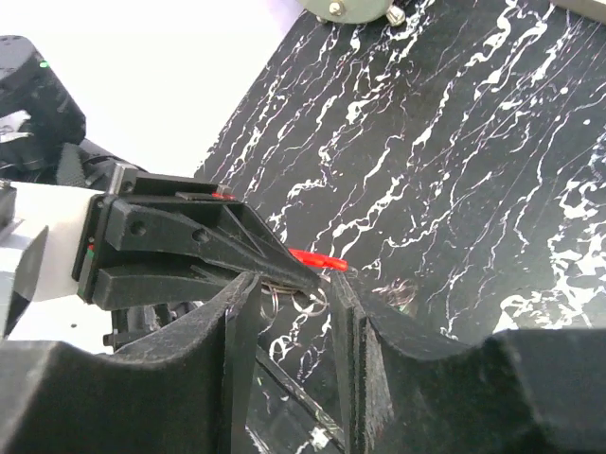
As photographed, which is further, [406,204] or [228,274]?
[406,204]

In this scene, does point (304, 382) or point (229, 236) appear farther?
point (304, 382)

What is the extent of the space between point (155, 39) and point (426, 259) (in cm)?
54.1

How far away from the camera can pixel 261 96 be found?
686mm

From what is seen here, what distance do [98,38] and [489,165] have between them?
57.5 centimetres

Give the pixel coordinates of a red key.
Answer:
[317, 258]

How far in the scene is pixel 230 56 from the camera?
685 mm

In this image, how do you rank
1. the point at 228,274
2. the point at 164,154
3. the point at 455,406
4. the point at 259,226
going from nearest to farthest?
the point at 455,406 → the point at 228,274 → the point at 259,226 → the point at 164,154

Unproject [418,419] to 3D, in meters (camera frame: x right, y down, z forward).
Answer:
(0.019, 0.031, 0.060)

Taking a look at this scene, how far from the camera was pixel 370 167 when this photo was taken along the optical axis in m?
0.501

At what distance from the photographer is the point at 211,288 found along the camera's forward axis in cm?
21.5

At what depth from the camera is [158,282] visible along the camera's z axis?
0.656 ft

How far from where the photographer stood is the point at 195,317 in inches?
3.79

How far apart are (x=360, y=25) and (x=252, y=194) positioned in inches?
13.31

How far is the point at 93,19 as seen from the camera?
1.759 ft

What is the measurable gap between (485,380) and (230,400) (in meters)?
0.072

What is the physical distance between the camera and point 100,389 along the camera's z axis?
0.137 feet

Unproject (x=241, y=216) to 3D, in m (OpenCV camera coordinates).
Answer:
(-0.043, -0.010, 0.258)
